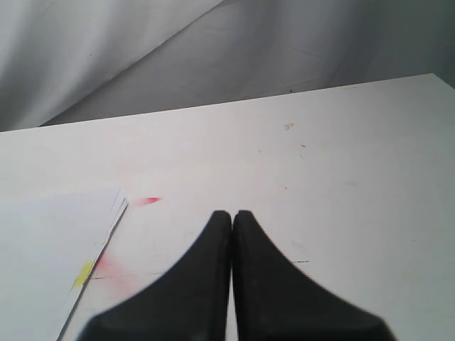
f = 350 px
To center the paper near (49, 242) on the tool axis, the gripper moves 206mm left and 165mm down.
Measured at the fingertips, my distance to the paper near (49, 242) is 366mm.
